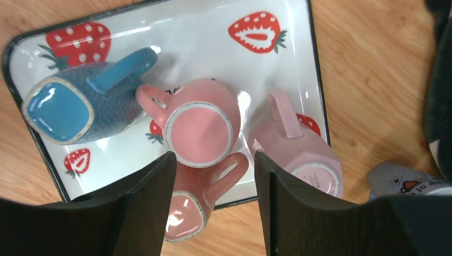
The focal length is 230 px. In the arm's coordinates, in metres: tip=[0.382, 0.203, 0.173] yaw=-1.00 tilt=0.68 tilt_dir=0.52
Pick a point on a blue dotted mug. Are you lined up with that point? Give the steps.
Blue dotted mug: at (80, 106)
Where the gripper would land if lowered straight down: (214, 140)
Error right in the picture: about -0.106 m
Error up in the picture: about 0.028 m
Picture right, in the arm's axes = (cos(yaw), sin(yaw)) = (cos(-1.00), sin(-1.00)) = (0.540, -0.841)
Picture up, in the arm's axes = (-sin(yaw), cos(yaw)) = (0.841, 0.540)
Move = error right * picture right + error up * picture up = -0.106 * (0.540, -0.841) + 0.028 * (0.841, 0.540) = (-0.034, 0.104) m
Goal = tip + move = (0.382, 0.203) + (-0.034, 0.104) = (0.348, 0.307) m
Distance to move = sqrt((-0.034)^2 + 0.104^2) = 0.109 m
Lined up (within 0.02 m)? 0.109 >= 0.02, so no
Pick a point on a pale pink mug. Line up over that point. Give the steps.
Pale pink mug: at (281, 137)
Where the gripper would land if lowered straight down: (214, 140)
Error right in the picture: about 0.064 m
Error up in the picture: about -0.004 m
Picture right, in the arm's axes = (cos(yaw), sin(yaw)) = (cos(-1.00), sin(-1.00)) = (0.540, -0.841)
Picture up, in the arm's axes = (-sin(yaw), cos(yaw)) = (0.841, 0.540)
Move = error right * picture right + error up * picture up = 0.064 * (0.540, -0.841) + (-0.004) * (0.841, 0.540) = (0.031, -0.056) m
Goal = tip + move = (0.382, 0.203) + (0.031, -0.056) = (0.413, 0.147) m
Distance to move = sqrt(0.031^2 + (-0.056)^2) = 0.064 m
Lined up before moving (within 0.02 m)? 0.064 >= 0.02, so no
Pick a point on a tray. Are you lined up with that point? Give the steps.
Tray: at (206, 42)
Where the gripper would land if lowered straight down: (214, 140)
Error right in the picture: about -0.009 m
Error up in the picture: about 0.093 m
Picture right, in the arm's axes = (cos(yaw), sin(yaw)) = (cos(-1.00), sin(-1.00)) = (0.540, -0.841)
Picture up, in the arm's axes = (-sin(yaw), cos(yaw)) = (0.841, 0.540)
Move = error right * picture right + error up * picture up = -0.009 * (0.540, -0.841) + 0.093 * (0.841, 0.540) = (0.073, 0.058) m
Goal = tip + move = (0.382, 0.203) + (0.073, 0.058) = (0.455, 0.261) m
Distance to move = sqrt(0.073^2 + 0.058^2) = 0.093 m
Lined up (within 0.02 m)? 0.093 >= 0.02, so no
